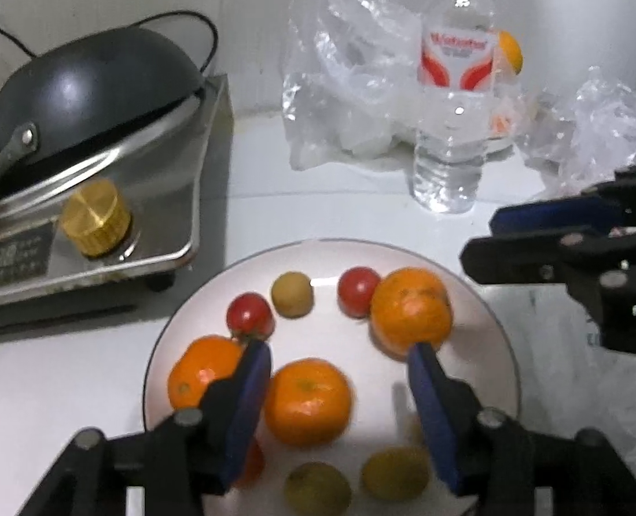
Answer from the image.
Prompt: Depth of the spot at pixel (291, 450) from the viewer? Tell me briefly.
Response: Roughly 14.5 centimetres from the viewpoint.

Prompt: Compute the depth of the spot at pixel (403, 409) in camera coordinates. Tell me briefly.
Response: 15.8 centimetres from the camera.

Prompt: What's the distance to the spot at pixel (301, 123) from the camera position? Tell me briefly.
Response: Maybe 33.5 centimetres.

